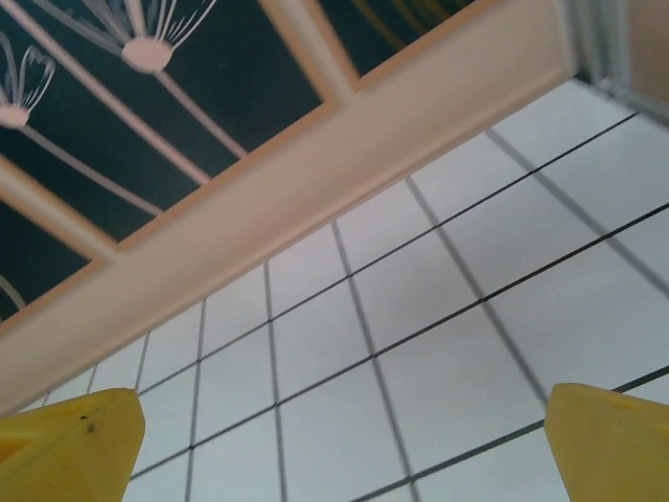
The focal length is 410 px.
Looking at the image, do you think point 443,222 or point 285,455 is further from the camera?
point 443,222

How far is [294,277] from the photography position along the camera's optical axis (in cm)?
46.6

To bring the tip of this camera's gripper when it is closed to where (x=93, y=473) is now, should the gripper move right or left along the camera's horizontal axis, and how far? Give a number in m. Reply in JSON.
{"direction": "left", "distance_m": 0.047}

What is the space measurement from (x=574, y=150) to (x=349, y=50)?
23.4 cm

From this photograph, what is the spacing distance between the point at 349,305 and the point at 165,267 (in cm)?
27.6

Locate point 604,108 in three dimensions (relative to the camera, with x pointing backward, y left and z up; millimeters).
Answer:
(-381, -253, 137)

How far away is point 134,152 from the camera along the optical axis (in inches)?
17.42

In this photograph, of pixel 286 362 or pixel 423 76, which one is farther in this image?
pixel 423 76

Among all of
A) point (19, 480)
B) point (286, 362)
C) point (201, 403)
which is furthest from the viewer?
point (201, 403)

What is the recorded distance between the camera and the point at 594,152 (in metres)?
0.356

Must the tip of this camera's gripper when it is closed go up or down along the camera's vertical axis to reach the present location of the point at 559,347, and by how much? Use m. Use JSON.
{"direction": "down", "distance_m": 0.027}

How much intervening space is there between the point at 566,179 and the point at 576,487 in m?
0.331

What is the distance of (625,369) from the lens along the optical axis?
9.61 inches

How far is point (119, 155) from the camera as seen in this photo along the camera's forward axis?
442mm

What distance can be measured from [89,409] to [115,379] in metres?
0.525

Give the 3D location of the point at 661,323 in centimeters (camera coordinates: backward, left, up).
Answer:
(-24.9, -20.0, -4.2)

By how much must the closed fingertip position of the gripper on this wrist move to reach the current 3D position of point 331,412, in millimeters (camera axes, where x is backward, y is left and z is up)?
(-239, 4, -92)

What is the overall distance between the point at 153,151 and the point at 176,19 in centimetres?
13.5

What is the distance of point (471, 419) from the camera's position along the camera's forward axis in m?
0.273

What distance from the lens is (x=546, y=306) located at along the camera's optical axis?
0.294m

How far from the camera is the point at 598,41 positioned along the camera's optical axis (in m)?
0.416

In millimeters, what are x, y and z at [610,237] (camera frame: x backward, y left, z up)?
(-300, -203, 13)

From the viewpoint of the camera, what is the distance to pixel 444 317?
1.091ft

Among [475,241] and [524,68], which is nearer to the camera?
[475,241]

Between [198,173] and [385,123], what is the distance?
0.219 meters

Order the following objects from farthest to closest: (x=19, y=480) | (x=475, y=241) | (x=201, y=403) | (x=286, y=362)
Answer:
(x=201, y=403) → (x=286, y=362) → (x=475, y=241) → (x=19, y=480)

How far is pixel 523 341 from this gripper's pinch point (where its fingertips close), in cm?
23.5
